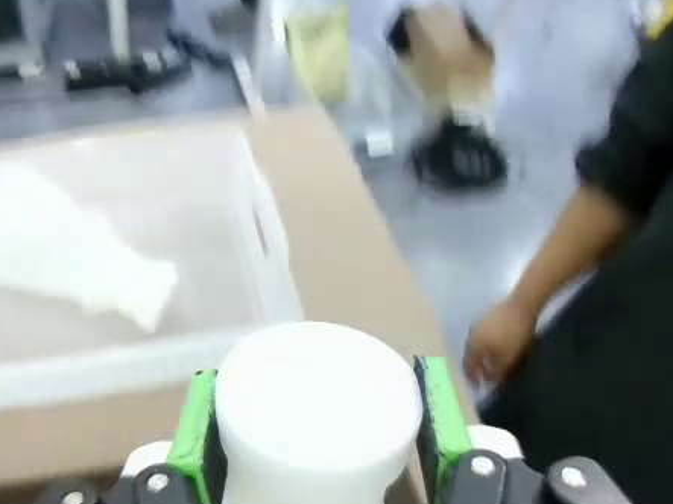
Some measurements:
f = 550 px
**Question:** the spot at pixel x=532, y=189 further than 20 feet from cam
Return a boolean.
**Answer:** false

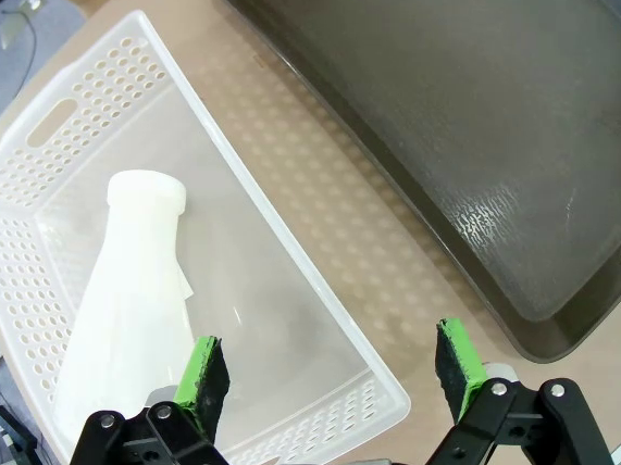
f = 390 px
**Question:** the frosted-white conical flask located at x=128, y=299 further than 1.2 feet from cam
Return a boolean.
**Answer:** false

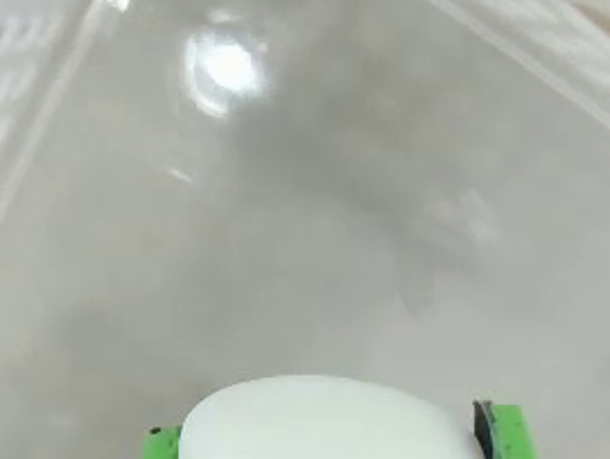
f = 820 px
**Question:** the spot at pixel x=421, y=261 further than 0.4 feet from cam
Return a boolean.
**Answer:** true

